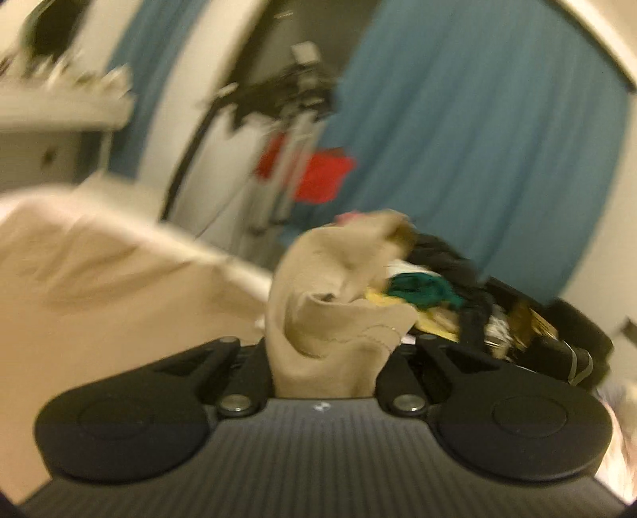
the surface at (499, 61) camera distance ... 107.3 centimeters
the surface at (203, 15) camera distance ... 118.3 centimeters
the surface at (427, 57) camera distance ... 112.1 centimeters
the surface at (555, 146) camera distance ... 115.6 centimeters
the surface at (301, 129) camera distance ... 79.8 centimeters
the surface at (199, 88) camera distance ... 132.9 centimeters
